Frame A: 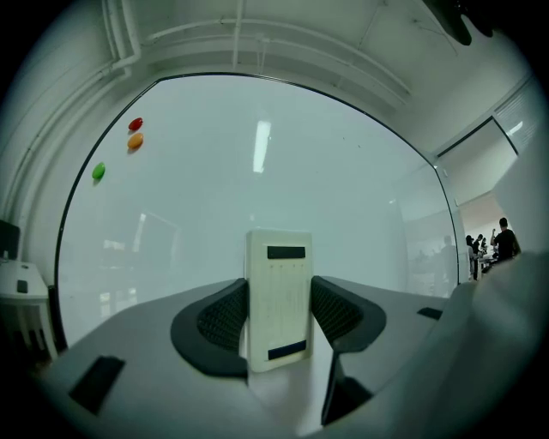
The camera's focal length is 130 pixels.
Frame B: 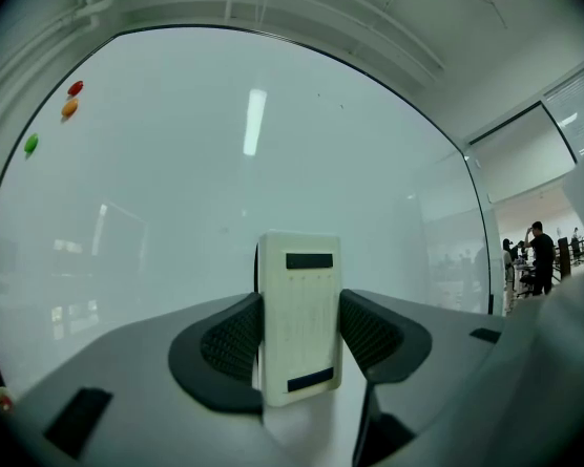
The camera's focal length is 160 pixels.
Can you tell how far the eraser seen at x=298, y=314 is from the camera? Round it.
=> about 4in
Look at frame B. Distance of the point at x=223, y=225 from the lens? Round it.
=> about 5in
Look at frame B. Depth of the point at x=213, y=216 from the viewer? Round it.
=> about 5in
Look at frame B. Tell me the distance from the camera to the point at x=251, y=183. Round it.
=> about 5in
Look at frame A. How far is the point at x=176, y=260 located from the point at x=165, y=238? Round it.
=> about 1in
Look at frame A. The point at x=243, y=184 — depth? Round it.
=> about 6in
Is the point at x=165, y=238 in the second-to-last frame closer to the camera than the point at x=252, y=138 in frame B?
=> yep
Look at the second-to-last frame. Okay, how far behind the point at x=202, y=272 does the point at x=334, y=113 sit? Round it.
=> about 5in
